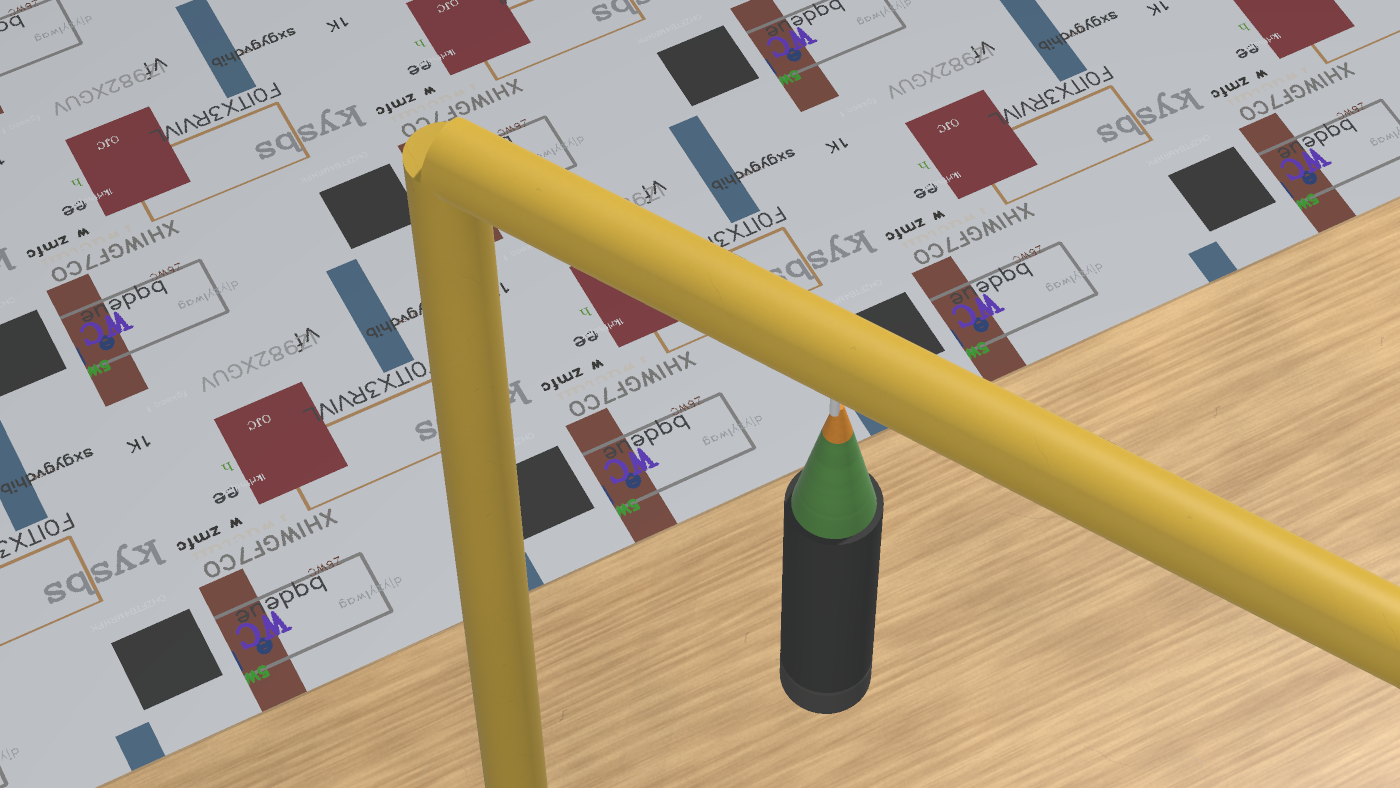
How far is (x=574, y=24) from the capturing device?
219.3cm

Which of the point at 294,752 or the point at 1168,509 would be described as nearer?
the point at 1168,509

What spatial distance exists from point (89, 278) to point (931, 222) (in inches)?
20.31

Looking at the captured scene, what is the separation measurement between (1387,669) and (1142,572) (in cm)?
54.2

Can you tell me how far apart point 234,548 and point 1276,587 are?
5.072ft

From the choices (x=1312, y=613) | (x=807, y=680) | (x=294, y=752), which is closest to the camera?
(x=1312, y=613)

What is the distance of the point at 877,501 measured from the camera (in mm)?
540

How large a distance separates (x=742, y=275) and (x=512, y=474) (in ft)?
0.348

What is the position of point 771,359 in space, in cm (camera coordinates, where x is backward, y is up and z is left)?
(-50.3, 0.5, -1.0)

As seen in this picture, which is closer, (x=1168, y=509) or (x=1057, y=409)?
(x=1168, y=509)

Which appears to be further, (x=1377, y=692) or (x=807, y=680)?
(x=1377, y=692)

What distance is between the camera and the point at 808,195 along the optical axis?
2.117m

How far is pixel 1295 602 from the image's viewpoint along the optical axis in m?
0.476

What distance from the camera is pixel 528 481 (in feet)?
6.578

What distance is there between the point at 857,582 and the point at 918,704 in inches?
17.63

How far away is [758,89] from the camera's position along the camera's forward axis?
2.163m

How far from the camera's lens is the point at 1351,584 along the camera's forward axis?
0.475 meters

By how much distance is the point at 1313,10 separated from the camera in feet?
7.202

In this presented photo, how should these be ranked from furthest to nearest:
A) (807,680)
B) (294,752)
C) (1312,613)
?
1. (294,752)
2. (807,680)
3. (1312,613)

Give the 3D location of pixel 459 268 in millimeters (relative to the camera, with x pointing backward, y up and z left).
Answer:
(-539, 20, 38)

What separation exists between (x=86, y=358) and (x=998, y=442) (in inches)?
63.71

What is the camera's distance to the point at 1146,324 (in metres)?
1.062

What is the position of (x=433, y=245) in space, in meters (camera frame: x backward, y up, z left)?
(-0.535, 0.023, 0.042)
